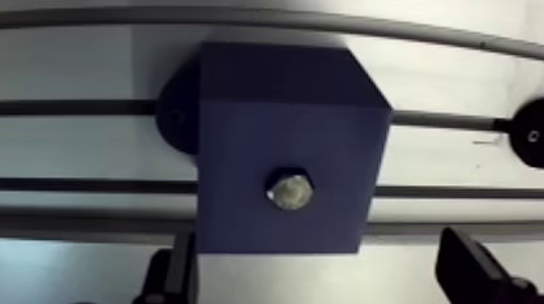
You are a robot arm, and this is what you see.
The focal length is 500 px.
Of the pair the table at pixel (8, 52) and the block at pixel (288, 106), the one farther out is the table.
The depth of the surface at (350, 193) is 20.8 centimeters.
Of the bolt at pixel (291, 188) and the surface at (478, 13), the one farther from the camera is the surface at (478, 13).
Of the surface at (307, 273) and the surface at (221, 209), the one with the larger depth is the surface at (307, 273).
